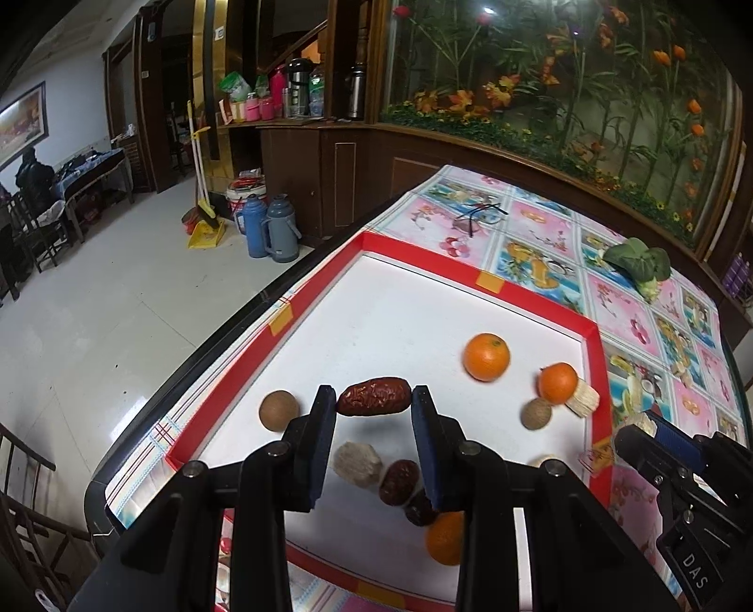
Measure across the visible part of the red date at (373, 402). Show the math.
True size ≈ 1.6 cm
Endpoints: (372, 379), (375, 416)
Apparent size = √((375 − 372)² + (416 − 379)²) = 37 px
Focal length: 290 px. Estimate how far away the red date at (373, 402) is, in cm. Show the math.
Distance = focal length × true size ÷ apparent size = 290 × 1.6 ÷ 37 = 12.5 cm
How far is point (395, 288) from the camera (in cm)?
26.7
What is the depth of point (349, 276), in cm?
27.3
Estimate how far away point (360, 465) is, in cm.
14.0
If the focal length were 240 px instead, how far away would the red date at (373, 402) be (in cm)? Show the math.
Distance = focal length × true size ÷ apparent size = 240 × 1.6 ÷ 37 = 10.4 cm
